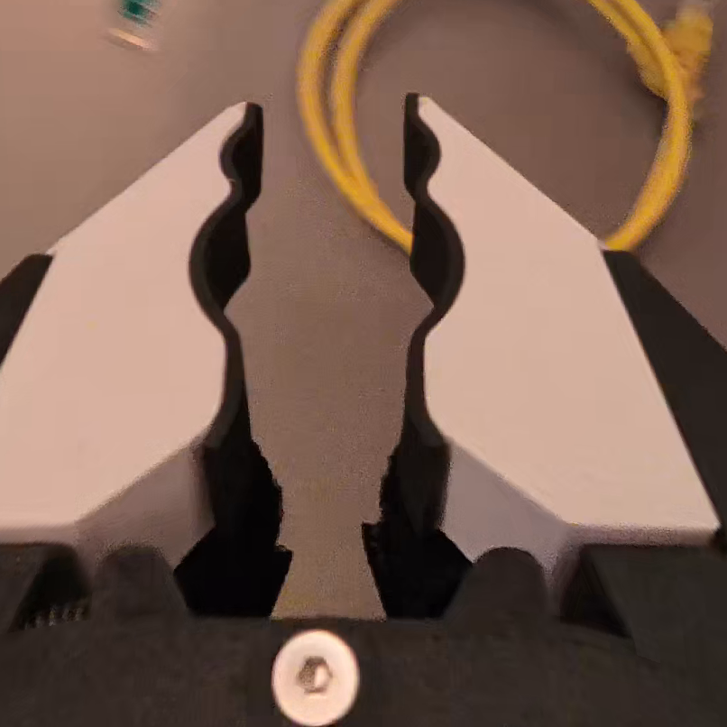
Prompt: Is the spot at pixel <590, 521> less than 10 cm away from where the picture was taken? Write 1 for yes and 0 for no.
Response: 1

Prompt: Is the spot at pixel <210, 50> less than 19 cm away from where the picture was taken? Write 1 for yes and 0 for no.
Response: 0

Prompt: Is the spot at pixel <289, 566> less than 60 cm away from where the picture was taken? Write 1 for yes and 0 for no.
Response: 1

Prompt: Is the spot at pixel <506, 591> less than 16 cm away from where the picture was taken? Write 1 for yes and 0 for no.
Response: 1

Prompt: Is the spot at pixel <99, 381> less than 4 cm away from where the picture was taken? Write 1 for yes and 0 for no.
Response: 0

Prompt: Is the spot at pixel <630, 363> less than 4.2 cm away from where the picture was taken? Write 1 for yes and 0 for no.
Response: 0

